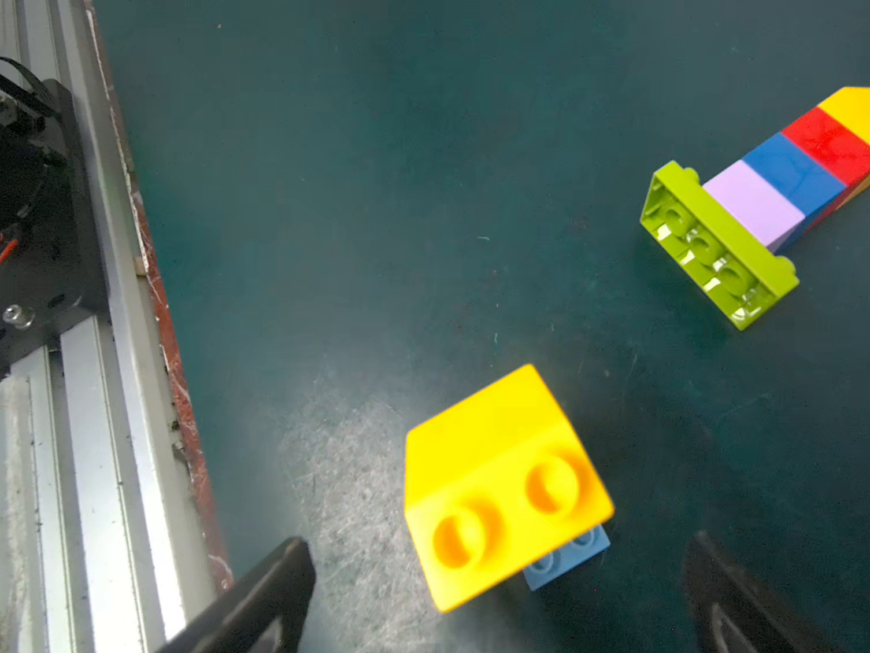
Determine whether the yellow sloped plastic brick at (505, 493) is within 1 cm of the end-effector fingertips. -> No
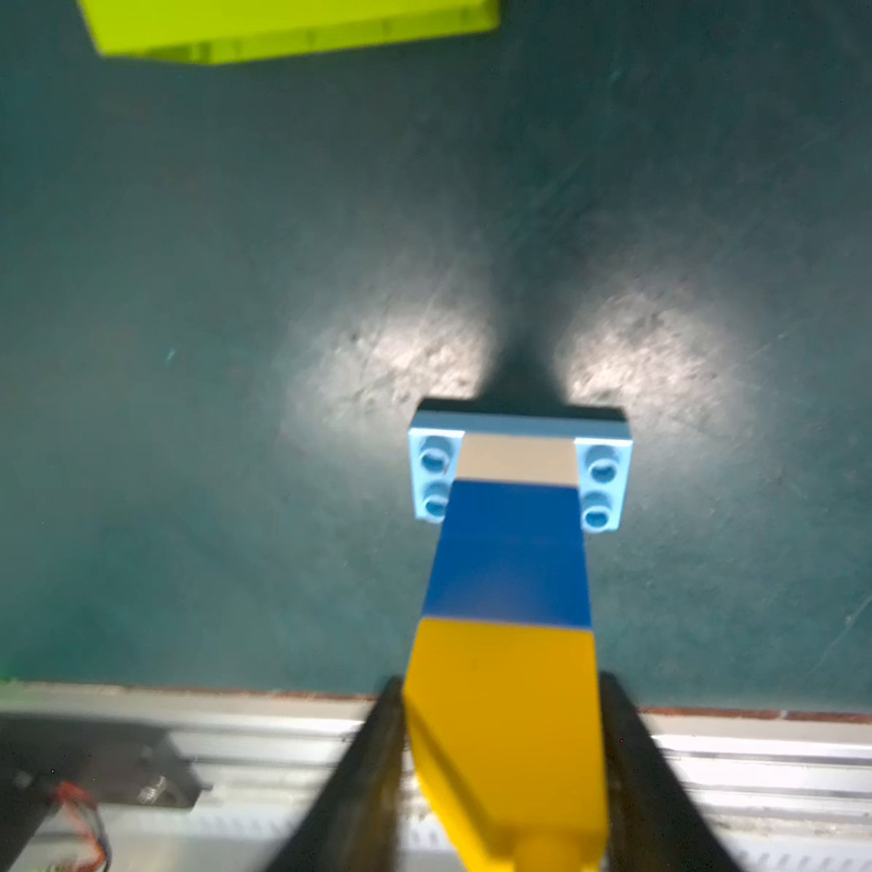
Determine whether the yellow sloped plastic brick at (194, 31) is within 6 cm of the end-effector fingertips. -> No
